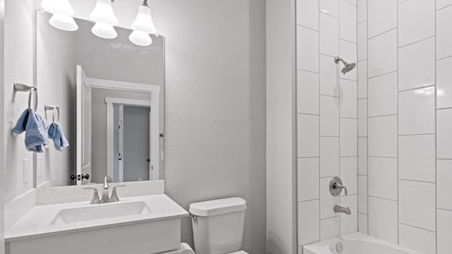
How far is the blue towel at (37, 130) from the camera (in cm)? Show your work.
Edges: (32, 109), (30, 151)
Physical size ≈ 18.9 cm
Size in the image = √((32 − 30)² + (151 − 109)²) = 42 px
Focal length ≈ 250 px
Depth = focal length × physical size / size in the image = 250 × 18.9 / 42 = 112.5 cm
